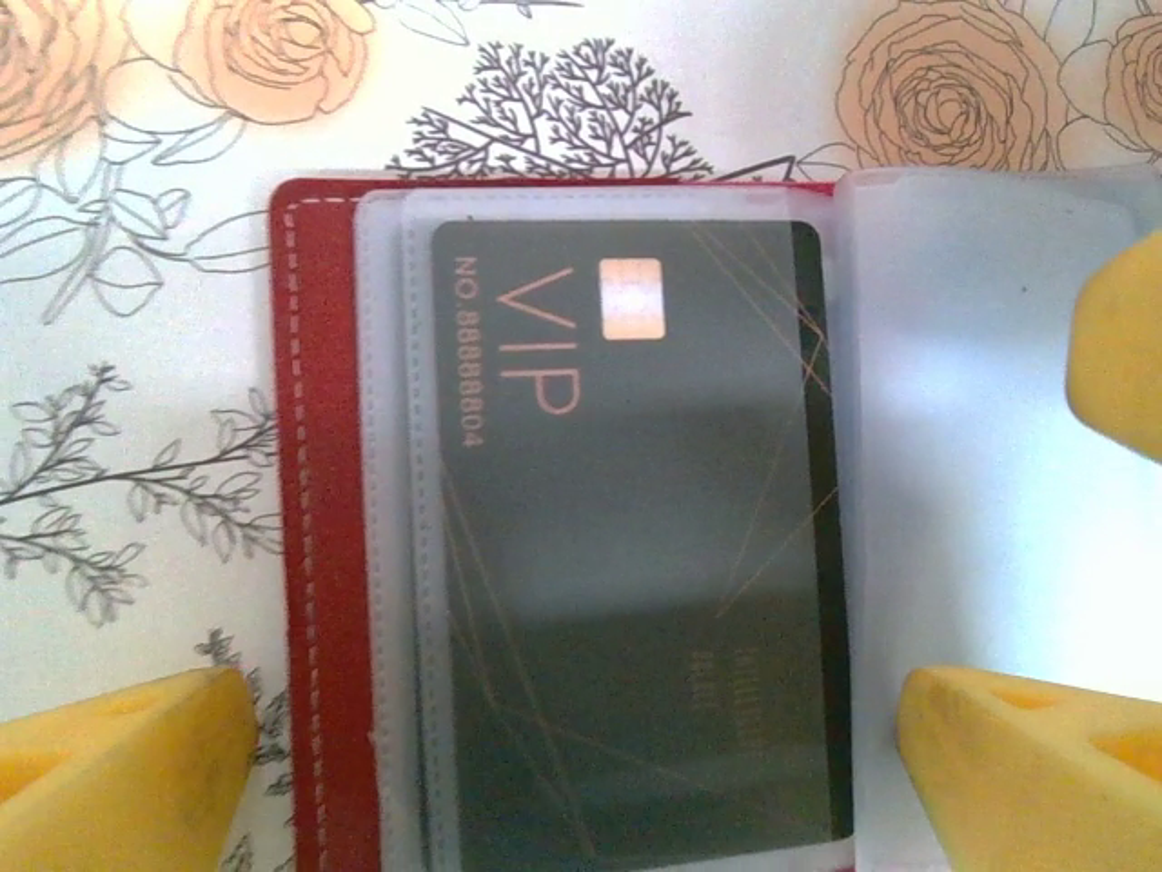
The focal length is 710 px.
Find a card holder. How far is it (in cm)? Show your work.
Position in the image: (603, 485)
Edge pixels: (367, 539), (839, 522)
Span in pixels = sqrt((839 - 367)**2 + (539 - 522)**2) = 472 px
True span ~ 6.2 cm
Distance = focal length * true span / span in pixels = 710 * 6.2 / 472 = 9.3 cm
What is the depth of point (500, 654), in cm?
8.8
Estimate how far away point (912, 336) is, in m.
0.095
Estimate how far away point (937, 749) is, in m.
0.087
